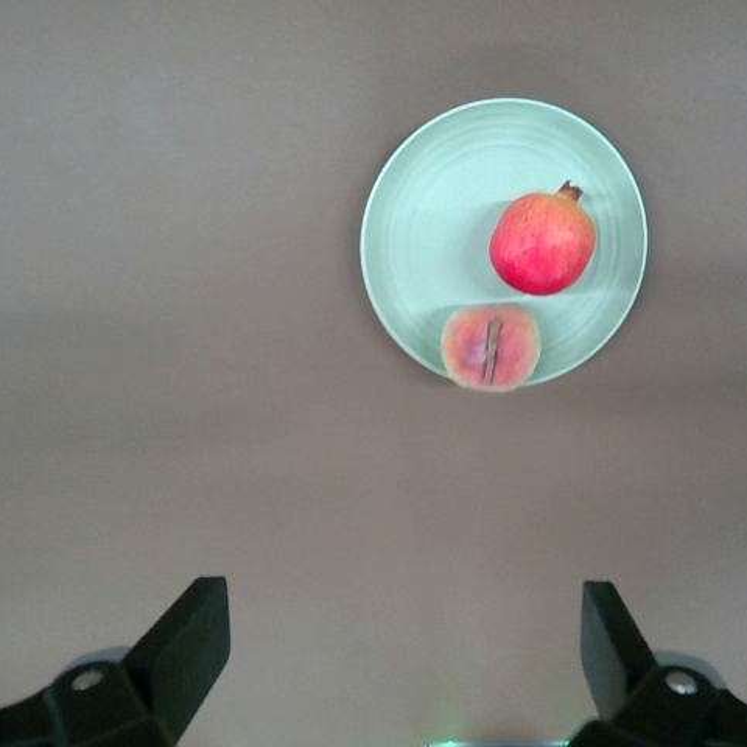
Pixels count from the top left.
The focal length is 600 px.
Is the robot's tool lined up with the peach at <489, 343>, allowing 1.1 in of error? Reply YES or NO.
NO

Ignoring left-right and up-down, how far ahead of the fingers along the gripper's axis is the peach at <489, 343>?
roughly 28.9 cm

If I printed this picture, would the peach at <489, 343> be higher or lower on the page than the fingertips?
higher

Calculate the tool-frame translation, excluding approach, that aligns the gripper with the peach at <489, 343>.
4.2 cm to the right / 5.1 cm up

